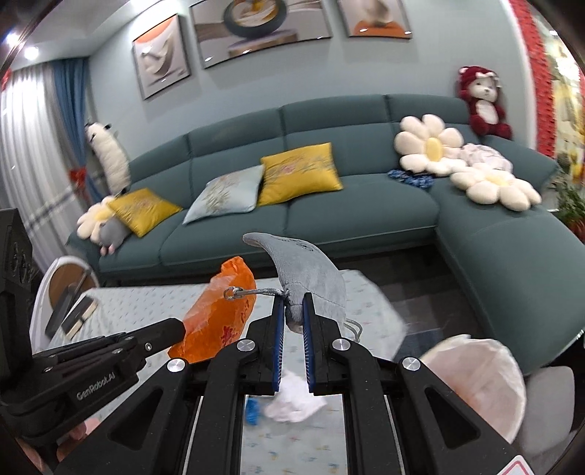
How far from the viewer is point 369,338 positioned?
0.402 metres

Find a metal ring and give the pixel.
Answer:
(231, 292)

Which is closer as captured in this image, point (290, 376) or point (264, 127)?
point (290, 376)

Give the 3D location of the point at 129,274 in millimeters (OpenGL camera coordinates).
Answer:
(-1030, -182, -1138)

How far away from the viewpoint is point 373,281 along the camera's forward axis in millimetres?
1097

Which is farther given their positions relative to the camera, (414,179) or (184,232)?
(184,232)

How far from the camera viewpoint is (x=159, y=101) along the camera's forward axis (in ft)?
4.348

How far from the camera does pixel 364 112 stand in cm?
124.3

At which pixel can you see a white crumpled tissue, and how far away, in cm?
(293, 402), 29.8 cm

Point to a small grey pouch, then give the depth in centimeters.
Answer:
(311, 270), 13.8 centimeters

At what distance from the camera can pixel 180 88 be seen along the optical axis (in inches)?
50.43

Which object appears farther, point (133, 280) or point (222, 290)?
point (133, 280)

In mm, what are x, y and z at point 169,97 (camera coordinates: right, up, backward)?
(-987, 1180, -1315)

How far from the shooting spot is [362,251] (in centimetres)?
97.8

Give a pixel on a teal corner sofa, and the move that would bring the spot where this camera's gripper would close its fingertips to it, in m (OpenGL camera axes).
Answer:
(329,205), offset (0.156, 0.216, -0.857)

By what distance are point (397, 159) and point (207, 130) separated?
4.251 ft

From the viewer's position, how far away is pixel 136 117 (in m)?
1.382

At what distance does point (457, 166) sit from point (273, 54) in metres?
1.399

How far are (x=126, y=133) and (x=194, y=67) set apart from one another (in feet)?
2.897

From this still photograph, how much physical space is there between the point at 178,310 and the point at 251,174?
904 millimetres

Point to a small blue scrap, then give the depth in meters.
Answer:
(252,409), 0.313 meters

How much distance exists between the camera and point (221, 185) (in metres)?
1.179
